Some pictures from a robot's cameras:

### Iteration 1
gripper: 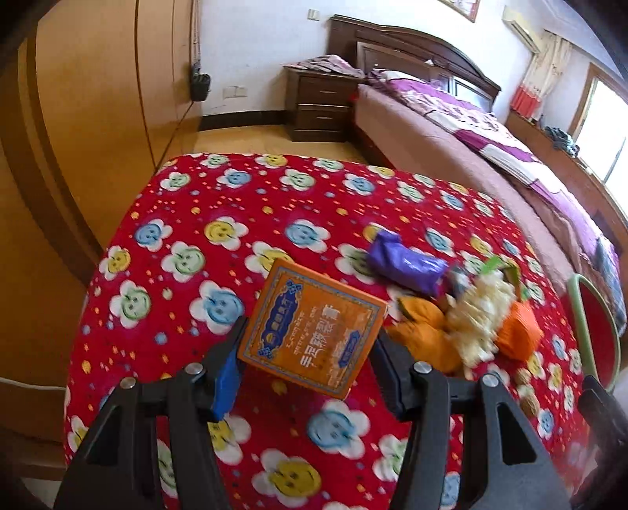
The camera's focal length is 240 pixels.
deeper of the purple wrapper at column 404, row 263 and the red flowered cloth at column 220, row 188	The red flowered cloth

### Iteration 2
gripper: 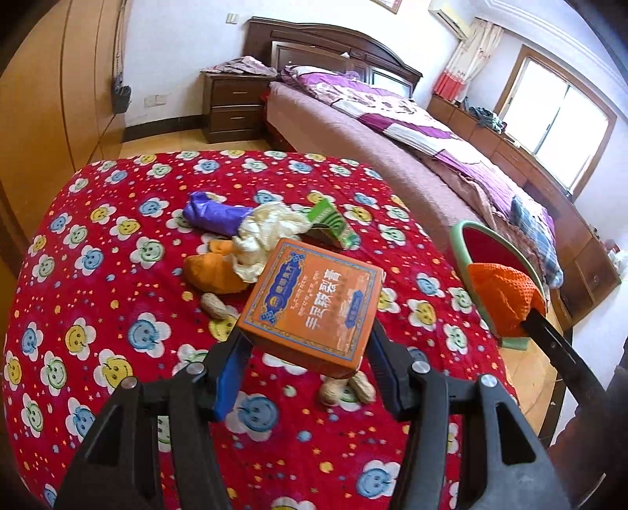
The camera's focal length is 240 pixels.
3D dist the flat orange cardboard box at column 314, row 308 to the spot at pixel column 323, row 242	18.4 cm
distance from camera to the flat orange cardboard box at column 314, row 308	8.7 cm

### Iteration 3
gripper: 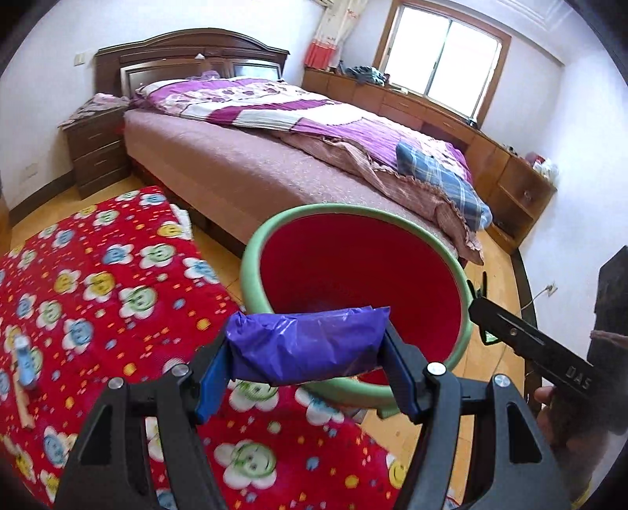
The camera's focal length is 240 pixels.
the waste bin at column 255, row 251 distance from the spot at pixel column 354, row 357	14.0 cm

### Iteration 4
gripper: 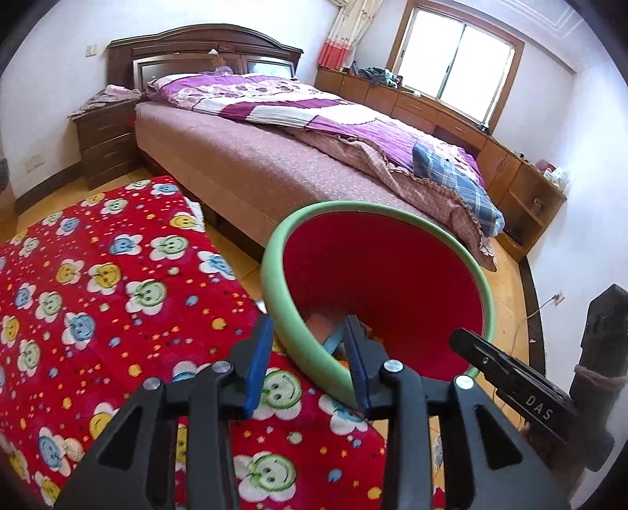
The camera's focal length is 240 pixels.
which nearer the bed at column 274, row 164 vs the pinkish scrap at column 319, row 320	The pinkish scrap
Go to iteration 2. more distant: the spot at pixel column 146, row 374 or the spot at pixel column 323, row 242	The spot at pixel column 323, row 242
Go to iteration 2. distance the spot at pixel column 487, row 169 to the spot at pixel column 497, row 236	128.6 cm
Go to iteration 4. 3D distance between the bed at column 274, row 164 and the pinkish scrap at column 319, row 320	46.9 cm
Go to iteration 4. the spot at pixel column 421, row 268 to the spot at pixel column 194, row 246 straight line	27.8 cm
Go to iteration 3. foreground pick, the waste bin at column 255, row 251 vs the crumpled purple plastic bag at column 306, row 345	The crumpled purple plastic bag
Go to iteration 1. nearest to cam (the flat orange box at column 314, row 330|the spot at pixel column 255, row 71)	The flat orange box at column 314, row 330
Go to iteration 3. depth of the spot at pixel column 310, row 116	107.7 cm
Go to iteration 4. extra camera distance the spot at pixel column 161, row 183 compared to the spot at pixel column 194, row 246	6.8 cm
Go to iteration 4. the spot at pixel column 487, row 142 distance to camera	183.1 cm
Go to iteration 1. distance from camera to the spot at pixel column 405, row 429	12.2 cm
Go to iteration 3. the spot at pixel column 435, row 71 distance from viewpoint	205.8 cm
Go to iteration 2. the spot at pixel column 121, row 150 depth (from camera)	120.5 cm
